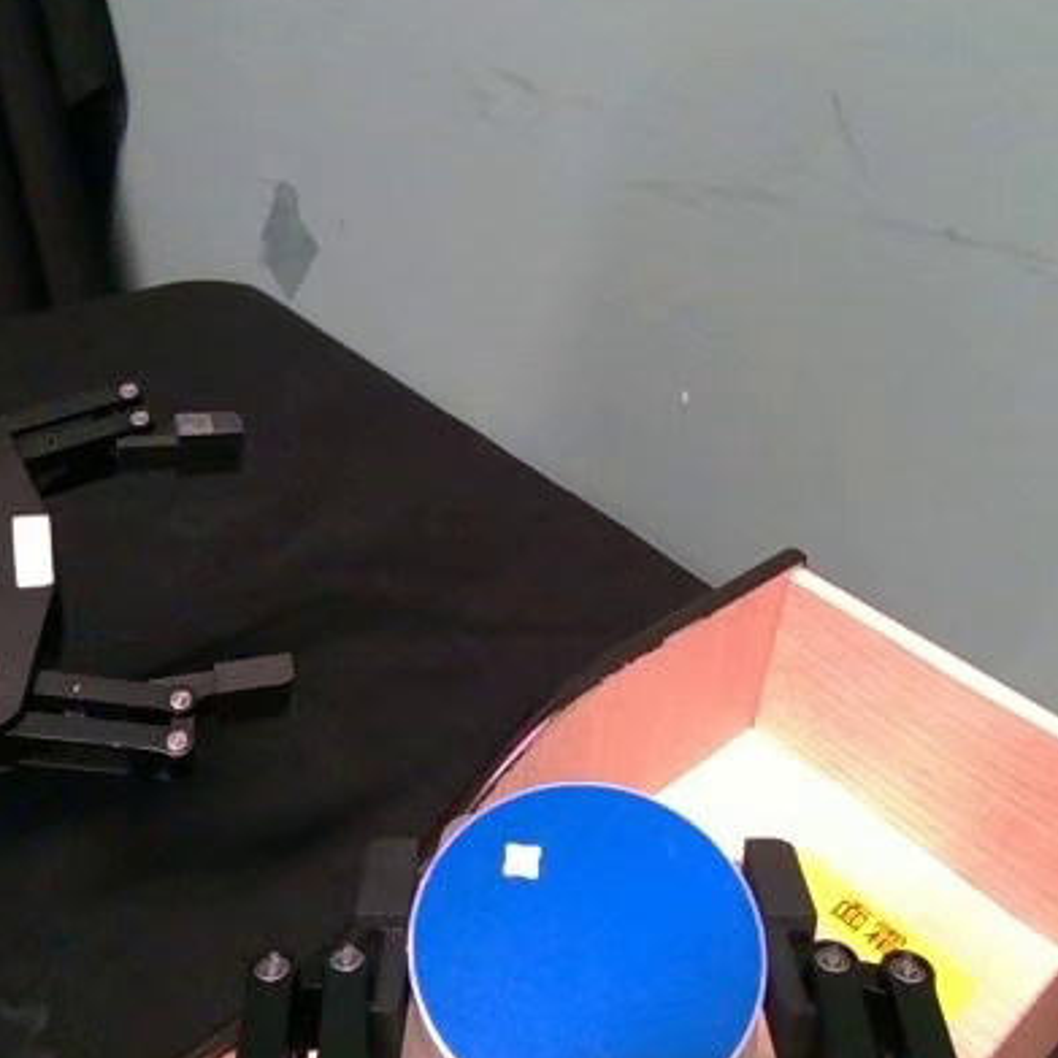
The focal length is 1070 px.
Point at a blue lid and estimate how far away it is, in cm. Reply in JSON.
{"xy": [588, 951], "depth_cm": 14.3}
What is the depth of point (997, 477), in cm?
36.5
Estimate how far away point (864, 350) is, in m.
0.39
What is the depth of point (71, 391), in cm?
60.1
